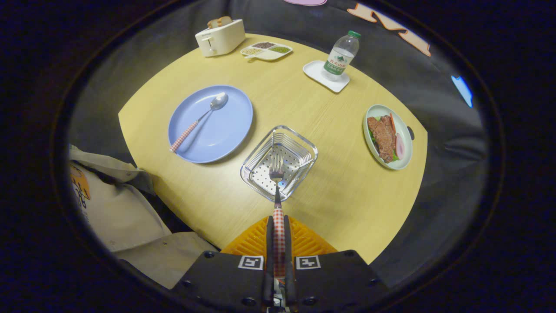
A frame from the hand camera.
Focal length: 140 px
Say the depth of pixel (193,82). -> 32.5 centimetres
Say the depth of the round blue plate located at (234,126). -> 29.9 centimetres
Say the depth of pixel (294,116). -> 32.6 centimetres
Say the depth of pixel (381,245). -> 28.7 centimetres
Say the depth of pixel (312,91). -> 34.1 centimetres
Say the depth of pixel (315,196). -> 30.0 centimetres
